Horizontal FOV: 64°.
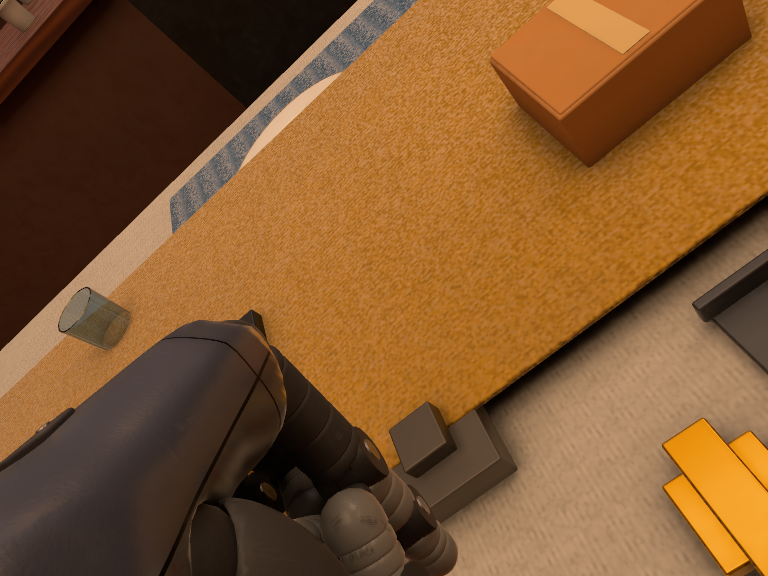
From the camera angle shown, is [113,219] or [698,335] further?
[113,219]

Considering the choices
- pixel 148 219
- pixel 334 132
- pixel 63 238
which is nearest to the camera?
pixel 334 132

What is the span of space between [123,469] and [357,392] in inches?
17.75

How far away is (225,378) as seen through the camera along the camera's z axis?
11.7 cm

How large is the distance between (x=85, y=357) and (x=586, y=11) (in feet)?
2.59

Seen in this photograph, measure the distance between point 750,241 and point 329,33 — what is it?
2.559 ft

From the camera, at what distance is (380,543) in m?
0.14

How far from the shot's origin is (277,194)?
0.79 m

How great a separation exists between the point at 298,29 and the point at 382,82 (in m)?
0.84

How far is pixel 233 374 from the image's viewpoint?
11.9 centimetres

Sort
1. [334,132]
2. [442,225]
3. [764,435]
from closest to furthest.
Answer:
[764,435], [442,225], [334,132]

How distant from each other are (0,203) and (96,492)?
2221 mm

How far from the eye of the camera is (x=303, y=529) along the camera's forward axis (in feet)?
0.34

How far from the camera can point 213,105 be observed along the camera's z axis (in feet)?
6.40

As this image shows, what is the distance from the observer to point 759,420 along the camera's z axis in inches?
14.35

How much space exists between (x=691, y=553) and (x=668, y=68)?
33.5cm

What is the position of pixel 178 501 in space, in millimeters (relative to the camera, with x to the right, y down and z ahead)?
(-30, 31, 88)

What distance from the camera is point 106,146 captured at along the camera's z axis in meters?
1.93

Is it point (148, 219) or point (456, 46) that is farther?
point (148, 219)

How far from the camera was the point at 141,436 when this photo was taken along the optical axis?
3.69 inches

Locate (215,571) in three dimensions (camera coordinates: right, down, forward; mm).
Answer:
(-24, 41, 88)

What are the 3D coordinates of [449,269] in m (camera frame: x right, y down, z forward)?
(0.057, -0.016, 0.537)
